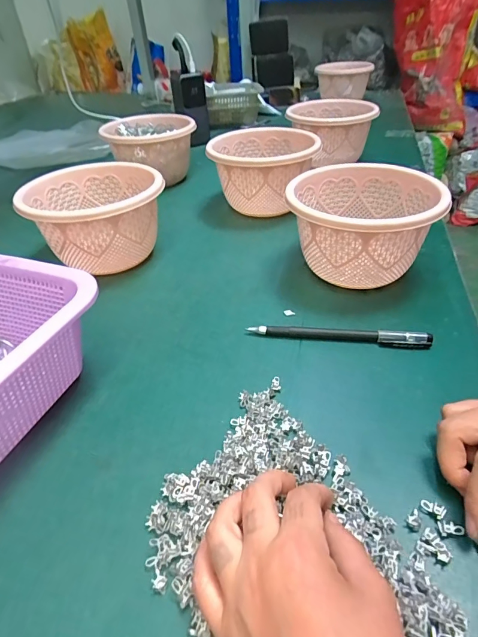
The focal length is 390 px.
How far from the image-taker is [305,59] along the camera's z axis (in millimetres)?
2154

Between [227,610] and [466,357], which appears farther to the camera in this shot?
[466,357]

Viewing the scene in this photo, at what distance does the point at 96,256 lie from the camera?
1.333ft

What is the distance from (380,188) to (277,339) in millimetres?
218

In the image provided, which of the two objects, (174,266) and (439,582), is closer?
(439,582)

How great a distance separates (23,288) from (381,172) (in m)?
0.362

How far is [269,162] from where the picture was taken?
455 mm

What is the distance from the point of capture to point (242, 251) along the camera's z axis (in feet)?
1.536

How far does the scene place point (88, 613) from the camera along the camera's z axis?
19.8 centimetres

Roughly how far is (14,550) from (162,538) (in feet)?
0.275

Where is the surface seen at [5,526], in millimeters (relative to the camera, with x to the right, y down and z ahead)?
(-135, 121, 234)

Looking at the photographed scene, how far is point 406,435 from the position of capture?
259 mm

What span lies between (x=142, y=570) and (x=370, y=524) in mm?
125

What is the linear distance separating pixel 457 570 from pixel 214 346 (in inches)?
8.77

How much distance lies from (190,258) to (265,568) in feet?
1.162

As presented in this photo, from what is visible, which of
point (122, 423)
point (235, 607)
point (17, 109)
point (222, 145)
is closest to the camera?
point (235, 607)

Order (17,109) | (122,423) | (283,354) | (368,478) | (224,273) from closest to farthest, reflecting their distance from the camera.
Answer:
(368,478)
(122,423)
(283,354)
(224,273)
(17,109)

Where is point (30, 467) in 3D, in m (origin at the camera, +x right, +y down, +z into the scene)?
(-0.136, 0.097, 0.261)

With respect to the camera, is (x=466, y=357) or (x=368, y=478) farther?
(x=466, y=357)

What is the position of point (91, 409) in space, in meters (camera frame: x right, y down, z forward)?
(-0.110, 0.068, 0.298)

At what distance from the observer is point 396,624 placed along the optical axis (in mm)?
146

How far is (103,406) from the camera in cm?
29.9

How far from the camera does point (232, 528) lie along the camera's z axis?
0.608ft
